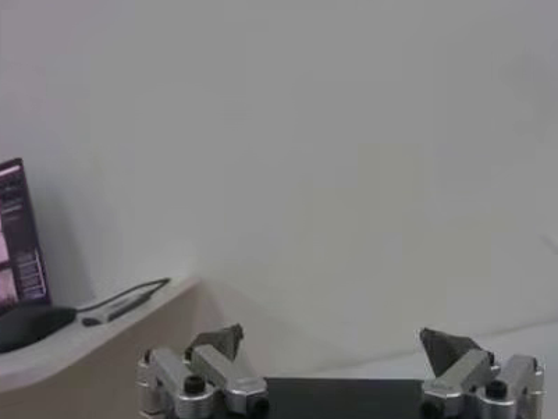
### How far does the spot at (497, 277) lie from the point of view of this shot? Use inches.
Roughly 25.3 inches from the viewpoint.

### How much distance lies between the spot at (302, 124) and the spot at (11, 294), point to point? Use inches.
It's about 21.4 inches.

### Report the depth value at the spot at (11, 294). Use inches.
I'd estimate 30.3 inches.

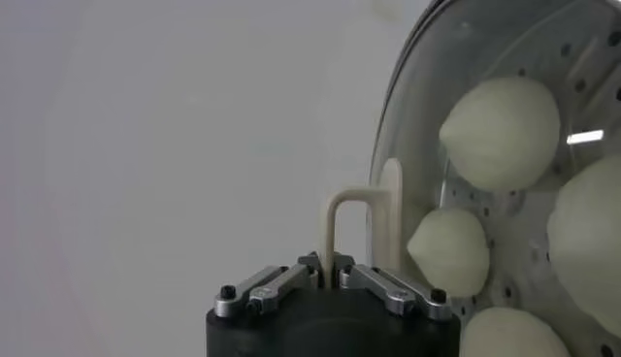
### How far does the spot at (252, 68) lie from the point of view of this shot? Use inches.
Roughly 20.0 inches from the viewpoint.

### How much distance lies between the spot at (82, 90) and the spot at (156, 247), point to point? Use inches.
It's about 10.7 inches.

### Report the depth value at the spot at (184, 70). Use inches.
I'd estimate 19.8 inches.

